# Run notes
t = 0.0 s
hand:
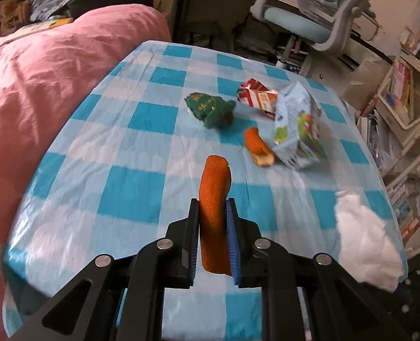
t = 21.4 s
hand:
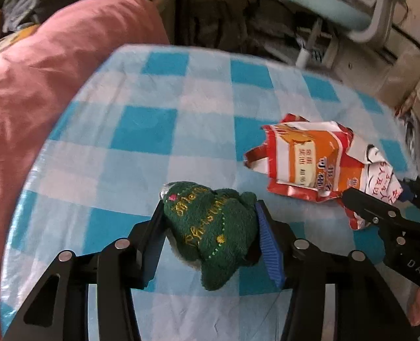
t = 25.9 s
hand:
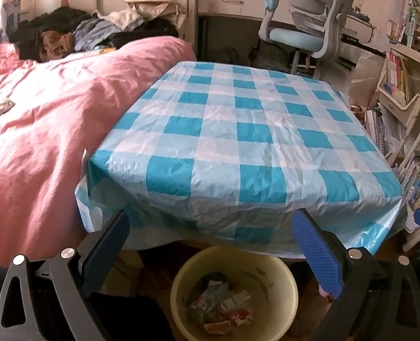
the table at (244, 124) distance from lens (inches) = 12.9
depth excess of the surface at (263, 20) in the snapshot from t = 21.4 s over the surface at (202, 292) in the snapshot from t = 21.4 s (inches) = 31.8
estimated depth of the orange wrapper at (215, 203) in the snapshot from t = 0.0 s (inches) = 4.5
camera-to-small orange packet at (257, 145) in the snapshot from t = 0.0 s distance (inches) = 9.0
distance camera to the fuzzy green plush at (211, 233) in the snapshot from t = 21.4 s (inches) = 3.9
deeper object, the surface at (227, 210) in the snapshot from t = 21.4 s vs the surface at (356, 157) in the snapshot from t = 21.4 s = surface at (356, 157) in the snapshot from t = 21.4 s
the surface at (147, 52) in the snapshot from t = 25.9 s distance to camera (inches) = 20.4
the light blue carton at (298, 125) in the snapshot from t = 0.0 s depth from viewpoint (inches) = 8.3
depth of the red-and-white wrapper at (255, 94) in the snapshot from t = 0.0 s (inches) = 10.8
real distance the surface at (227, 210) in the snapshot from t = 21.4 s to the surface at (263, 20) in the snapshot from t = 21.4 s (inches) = 49.5
